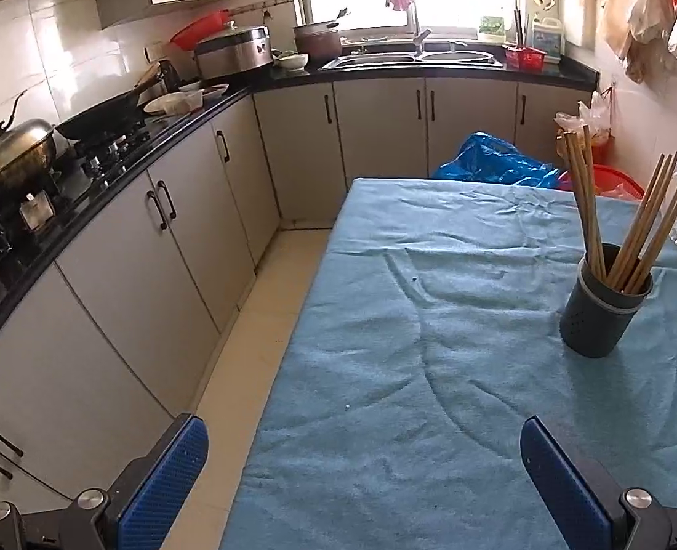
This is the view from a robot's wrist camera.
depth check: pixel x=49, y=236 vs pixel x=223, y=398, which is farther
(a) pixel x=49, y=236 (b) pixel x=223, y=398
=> b
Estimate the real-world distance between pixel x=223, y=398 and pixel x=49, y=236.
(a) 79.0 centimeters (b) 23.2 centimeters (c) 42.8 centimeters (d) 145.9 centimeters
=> a
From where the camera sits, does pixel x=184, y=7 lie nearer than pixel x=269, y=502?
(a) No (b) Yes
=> a
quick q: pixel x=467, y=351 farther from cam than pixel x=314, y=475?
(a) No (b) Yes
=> b
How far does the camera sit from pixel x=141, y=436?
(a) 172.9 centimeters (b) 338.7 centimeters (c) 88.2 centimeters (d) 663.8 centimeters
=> c
